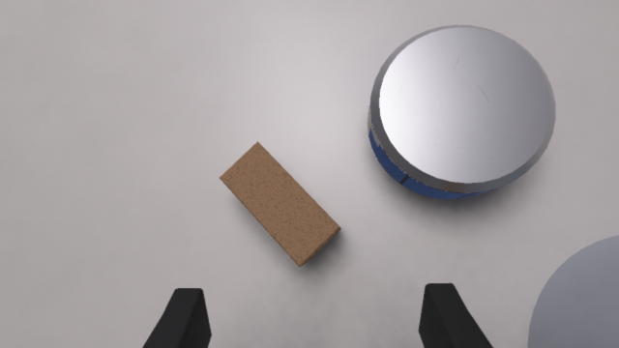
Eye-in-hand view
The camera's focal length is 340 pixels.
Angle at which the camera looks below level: 78 degrees
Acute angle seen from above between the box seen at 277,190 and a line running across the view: 47 degrees
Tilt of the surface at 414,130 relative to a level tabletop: 0 degrees
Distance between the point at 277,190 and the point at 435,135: 3.1 inches
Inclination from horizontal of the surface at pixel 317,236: 0 degrees
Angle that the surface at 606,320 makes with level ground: 89 degrees
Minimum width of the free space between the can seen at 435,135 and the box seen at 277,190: 1.6 inches
